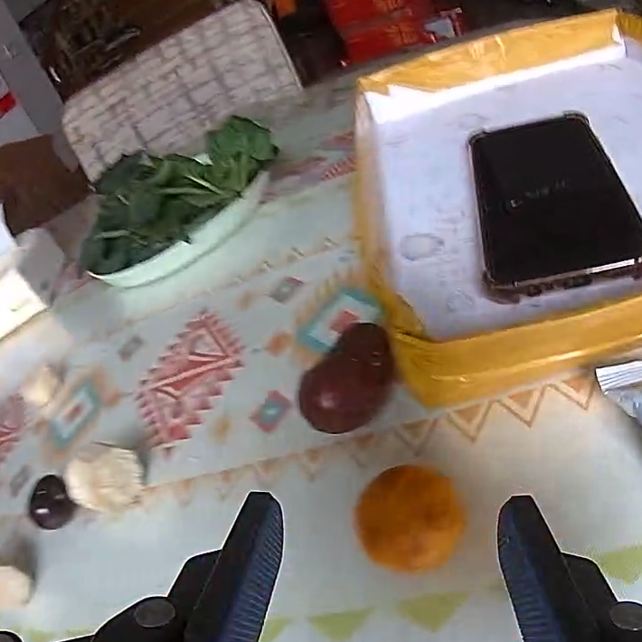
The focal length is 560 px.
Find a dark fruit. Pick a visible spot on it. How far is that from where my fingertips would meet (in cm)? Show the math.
Where the fingertips would meet: pixel (391, 516), depth ≈ 12.9 cm
Dark fruit: pixel (347, 389), depth ≈ 20.4 cm
Forward = object depth - fingertip depth = 20.4 - 12.9 = 7.5 cm
Right of the fingertips ≈ -1.5 cm
Down from the fingertips ≈ -2.7 cm
Distance = sqrt(forward^2 + right^2 + down^2) = sqrt(7.5^2 + (-1.5)^2 + (-2.7)^2) = 8.1 cm
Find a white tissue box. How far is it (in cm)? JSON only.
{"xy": [21, 283], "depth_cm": 41.2}
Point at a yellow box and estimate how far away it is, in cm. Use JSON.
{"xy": [477, 364], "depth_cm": 18.5}
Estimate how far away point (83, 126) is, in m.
0.796
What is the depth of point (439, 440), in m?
0.204
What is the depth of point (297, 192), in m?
0.395
